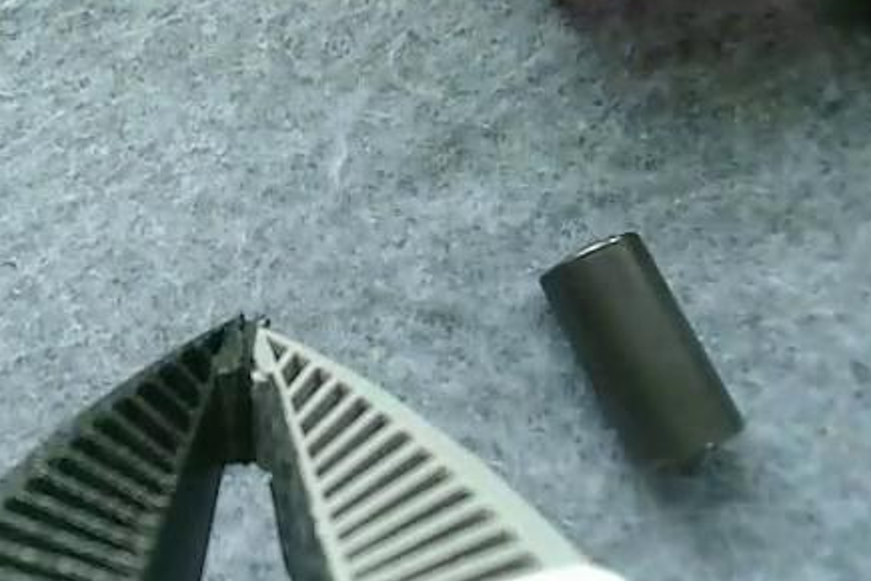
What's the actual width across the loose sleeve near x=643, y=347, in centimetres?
About 2 centimetres
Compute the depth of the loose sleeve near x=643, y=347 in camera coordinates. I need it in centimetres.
About 14 centimetres
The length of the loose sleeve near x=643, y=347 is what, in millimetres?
About 34 millimetres
